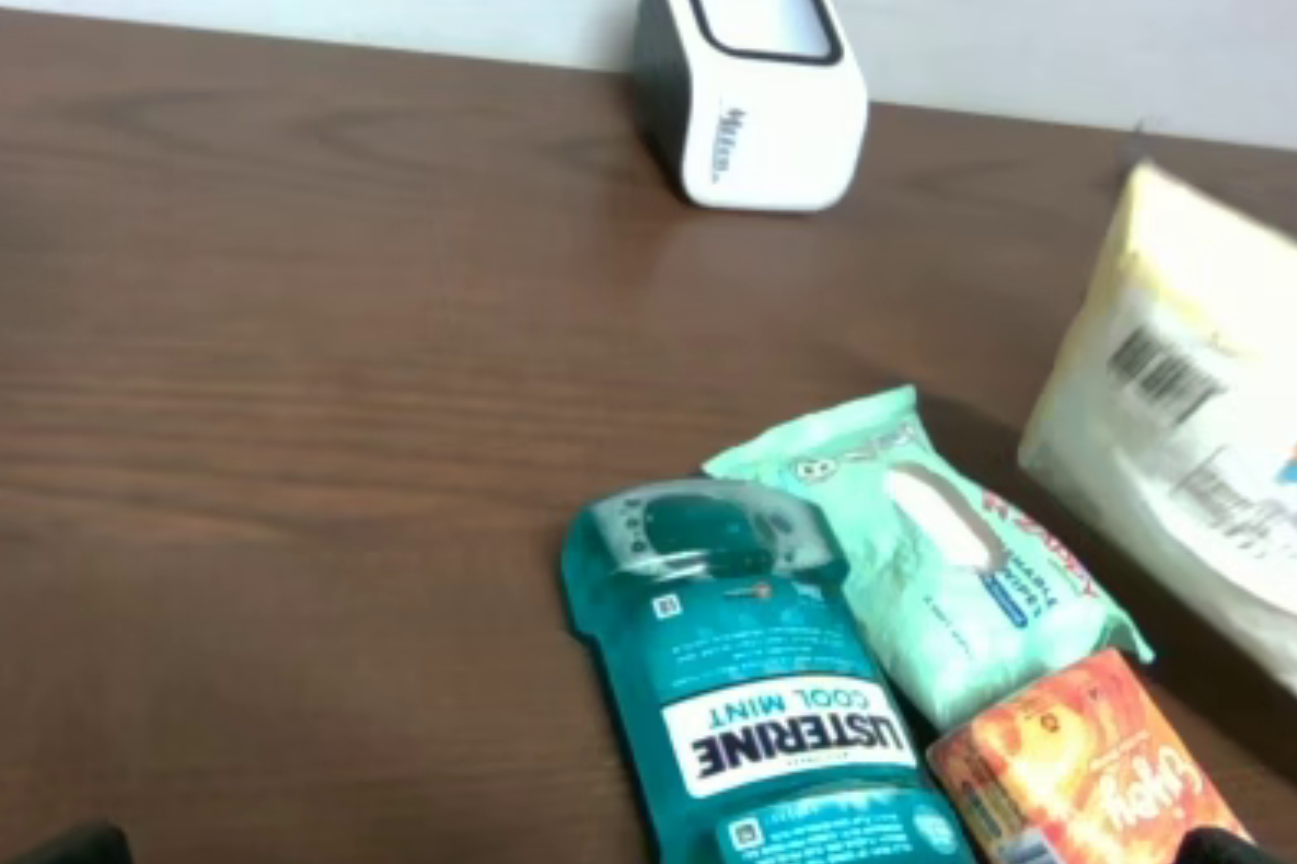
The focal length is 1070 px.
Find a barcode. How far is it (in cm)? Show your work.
Location: (1154, 369)
Edges: (1122, 345), (1200, 404)
Span in pixels = sqrt((1200 - 1122)**2 + (404 - 345)**2) = 98 px
True span ~ 2.5 cm
Depth = focal length * true span / span in pixels = 1070 * 2.5 / 98 = 27.3 cm
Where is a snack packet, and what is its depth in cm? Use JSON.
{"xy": [1081, 793], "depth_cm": 23.8}
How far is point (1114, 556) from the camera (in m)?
0.37
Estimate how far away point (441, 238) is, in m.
0.42
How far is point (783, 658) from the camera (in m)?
0.25
